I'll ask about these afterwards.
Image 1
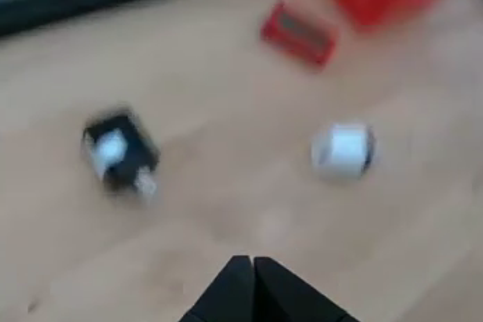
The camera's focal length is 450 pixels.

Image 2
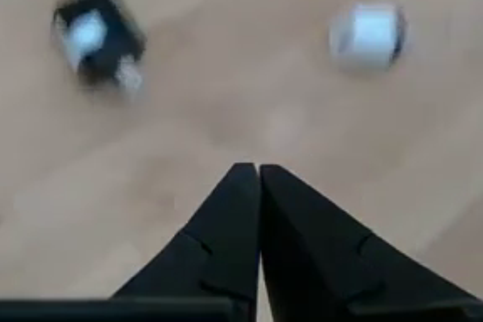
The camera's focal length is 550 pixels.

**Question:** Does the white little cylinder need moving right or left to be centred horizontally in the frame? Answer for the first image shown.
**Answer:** left

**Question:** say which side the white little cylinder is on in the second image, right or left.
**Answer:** right

